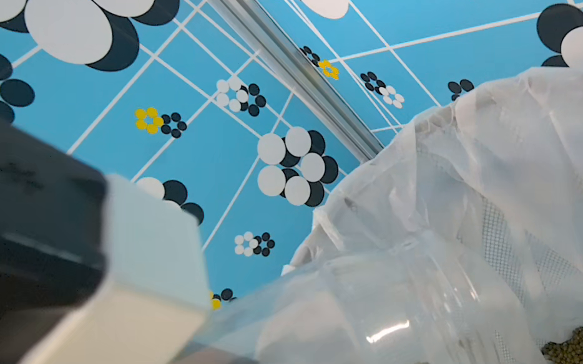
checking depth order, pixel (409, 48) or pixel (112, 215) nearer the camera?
pixel (112, 215)

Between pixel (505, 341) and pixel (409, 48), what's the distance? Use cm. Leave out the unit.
35.5

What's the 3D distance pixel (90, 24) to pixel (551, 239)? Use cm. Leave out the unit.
56.0

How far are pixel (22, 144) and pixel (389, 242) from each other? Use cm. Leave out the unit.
21.8

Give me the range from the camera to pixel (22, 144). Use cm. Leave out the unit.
8.9

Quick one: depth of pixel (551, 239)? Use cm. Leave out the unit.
23.6

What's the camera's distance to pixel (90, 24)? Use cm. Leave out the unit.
59.5

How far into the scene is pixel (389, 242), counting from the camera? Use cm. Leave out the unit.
27.3

